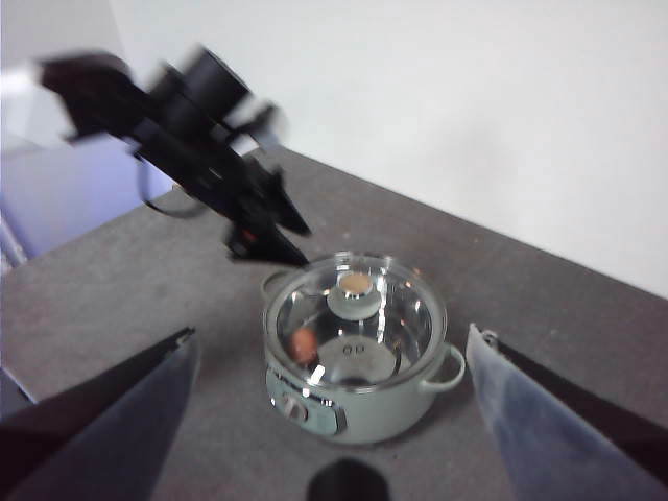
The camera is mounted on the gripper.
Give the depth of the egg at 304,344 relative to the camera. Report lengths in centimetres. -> 65.3 cm
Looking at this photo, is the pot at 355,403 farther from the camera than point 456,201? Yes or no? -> no
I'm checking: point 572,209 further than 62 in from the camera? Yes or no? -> no
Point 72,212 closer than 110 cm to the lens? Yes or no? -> no
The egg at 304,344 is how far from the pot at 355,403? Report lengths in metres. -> 0.141 m
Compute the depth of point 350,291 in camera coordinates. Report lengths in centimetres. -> 56.5 cm
